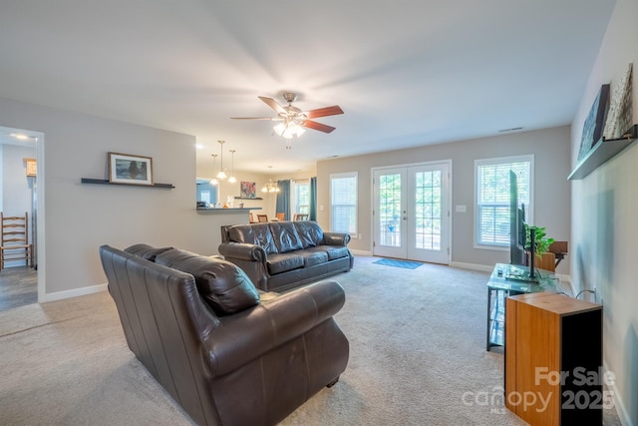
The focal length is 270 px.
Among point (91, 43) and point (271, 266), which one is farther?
point (271, 266)

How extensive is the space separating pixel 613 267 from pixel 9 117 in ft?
18.9

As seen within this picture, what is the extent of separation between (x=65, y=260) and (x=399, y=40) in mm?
4522

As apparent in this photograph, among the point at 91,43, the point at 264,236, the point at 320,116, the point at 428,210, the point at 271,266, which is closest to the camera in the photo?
the point at 91,43

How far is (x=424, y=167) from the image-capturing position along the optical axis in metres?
5.56

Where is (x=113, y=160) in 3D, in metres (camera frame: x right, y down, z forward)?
(-2.88, -0.74, 3.81)

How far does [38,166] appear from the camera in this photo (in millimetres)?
3305

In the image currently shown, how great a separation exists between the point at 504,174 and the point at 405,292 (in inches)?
115

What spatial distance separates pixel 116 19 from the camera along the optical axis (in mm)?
1812

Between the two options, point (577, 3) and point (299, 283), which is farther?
point (299, 283)

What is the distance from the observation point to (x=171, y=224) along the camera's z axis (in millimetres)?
4438

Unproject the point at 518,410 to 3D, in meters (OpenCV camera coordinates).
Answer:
(1.09, 1.08, 1.49)

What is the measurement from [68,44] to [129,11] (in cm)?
78

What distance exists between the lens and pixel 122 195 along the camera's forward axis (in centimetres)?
394

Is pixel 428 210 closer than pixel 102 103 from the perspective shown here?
No

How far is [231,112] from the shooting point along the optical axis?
351 centimetres

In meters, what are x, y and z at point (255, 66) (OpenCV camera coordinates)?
(-0.55, -1.28, 2.38)

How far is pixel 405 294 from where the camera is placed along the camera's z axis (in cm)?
352

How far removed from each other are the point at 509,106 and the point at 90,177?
5519 mm

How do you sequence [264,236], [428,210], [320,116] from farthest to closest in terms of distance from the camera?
[428,210]
[264,236]
[320,116]

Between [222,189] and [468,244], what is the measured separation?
710 centimetres

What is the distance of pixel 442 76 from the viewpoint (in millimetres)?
2600

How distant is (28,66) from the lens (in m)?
2.39
